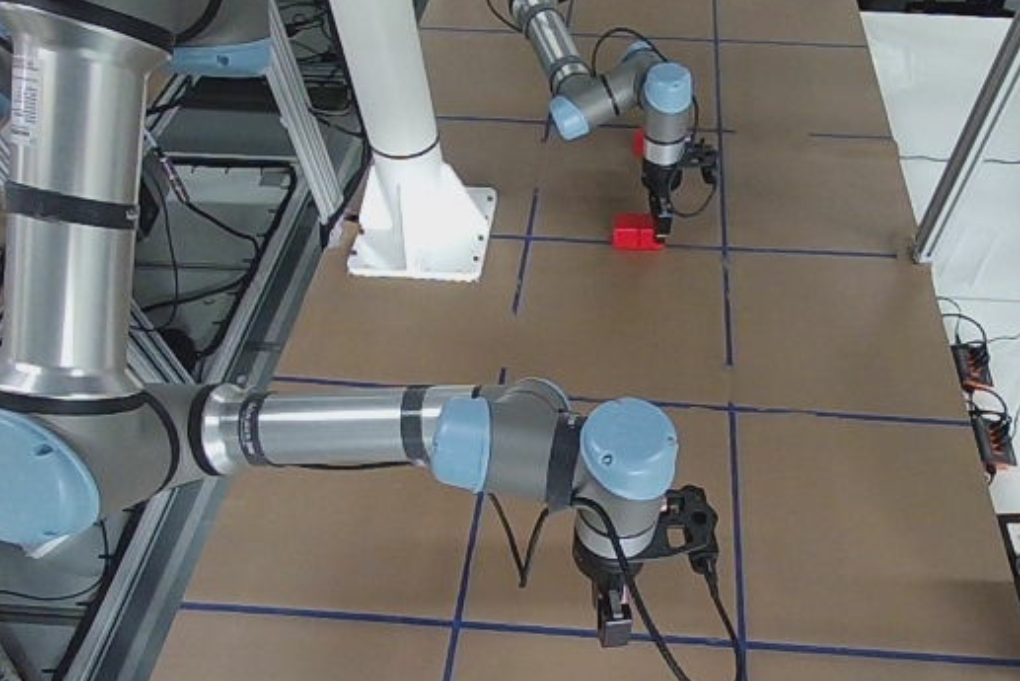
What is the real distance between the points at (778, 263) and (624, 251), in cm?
30.6
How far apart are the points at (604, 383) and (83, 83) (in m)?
0.849
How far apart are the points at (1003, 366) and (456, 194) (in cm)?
110.9
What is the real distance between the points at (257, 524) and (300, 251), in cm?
180.0
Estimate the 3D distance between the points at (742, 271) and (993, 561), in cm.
68.4
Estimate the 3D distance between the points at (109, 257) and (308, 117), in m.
0.810
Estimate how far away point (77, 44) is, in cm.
52.9
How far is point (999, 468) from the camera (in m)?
1.280
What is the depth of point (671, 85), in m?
1.180
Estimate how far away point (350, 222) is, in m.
1.460
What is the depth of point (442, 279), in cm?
140.6
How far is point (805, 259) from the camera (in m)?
1.452
